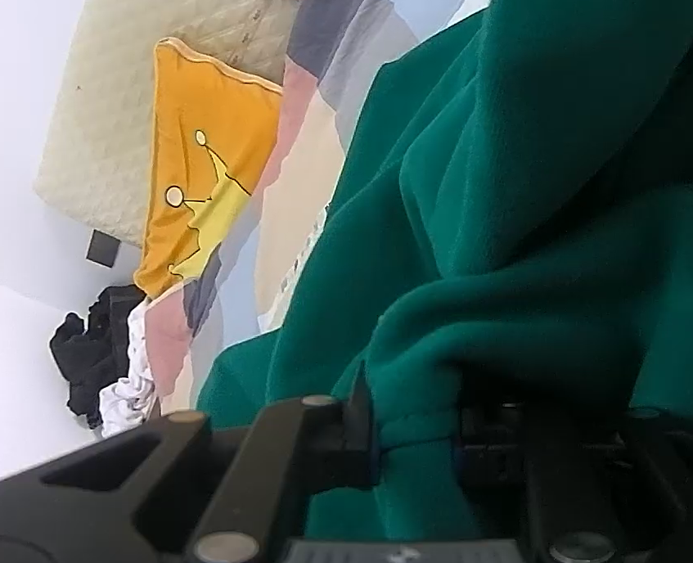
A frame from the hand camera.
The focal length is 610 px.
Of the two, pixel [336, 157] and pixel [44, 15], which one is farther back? pixel [44, 15]
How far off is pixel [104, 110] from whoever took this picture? 4.3 ft
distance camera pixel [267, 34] 3.9 ft
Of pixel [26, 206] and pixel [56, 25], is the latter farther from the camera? no
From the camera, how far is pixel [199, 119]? 3.9 ft
